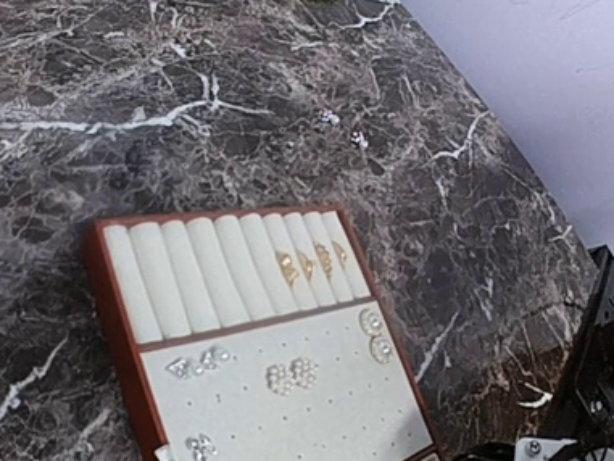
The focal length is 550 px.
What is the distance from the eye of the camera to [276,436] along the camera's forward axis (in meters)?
0.231

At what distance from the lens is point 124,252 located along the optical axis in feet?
0.768

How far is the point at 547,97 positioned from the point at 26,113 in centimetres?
61.9

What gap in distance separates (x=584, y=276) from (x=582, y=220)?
14.2 centimetres

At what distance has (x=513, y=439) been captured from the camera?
365 millimetres

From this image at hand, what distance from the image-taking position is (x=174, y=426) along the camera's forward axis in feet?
0.674

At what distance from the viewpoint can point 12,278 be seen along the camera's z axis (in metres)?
0.216

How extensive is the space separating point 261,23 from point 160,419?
0.336m

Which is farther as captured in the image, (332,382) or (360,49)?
(360,49)

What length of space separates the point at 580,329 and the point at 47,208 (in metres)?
0.496

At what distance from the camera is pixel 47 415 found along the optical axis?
7.77 inches

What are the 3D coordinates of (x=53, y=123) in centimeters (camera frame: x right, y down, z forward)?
(-13.2, -5.8, 26.8)

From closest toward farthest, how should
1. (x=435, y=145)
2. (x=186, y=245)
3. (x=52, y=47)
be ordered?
(x=186, y=245) < (x=52, y=47) < (x=435, y=145)

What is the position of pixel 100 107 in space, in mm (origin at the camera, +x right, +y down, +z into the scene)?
(-115, -70, 291)

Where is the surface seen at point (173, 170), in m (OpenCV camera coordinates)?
(-0.074, -0.034, 0.301)

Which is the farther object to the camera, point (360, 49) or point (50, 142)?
point (360, 49)

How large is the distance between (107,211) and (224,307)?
7.7 centimetres

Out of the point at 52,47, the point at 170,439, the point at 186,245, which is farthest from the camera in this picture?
the point at 52,47

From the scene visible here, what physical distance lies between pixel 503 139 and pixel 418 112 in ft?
0.529

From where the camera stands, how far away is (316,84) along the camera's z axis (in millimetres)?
430

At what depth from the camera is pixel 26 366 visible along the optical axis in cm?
20.2

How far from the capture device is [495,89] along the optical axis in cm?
69.9

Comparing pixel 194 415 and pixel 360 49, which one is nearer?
pixel 194 415
